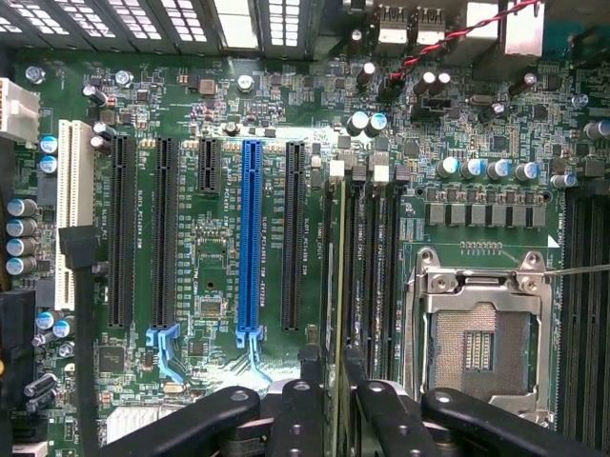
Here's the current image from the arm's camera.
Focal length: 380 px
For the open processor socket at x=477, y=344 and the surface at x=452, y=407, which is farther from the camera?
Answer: open processor socket at x=477, y=344
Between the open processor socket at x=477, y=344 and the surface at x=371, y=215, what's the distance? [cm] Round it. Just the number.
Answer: 9
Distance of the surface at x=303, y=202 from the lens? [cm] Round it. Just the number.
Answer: 18
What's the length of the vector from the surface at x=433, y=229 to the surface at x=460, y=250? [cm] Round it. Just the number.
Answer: 2
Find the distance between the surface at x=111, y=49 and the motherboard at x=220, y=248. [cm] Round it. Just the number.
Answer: 11
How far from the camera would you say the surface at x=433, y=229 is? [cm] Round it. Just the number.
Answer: 19
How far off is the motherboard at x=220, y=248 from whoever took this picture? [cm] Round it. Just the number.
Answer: 18
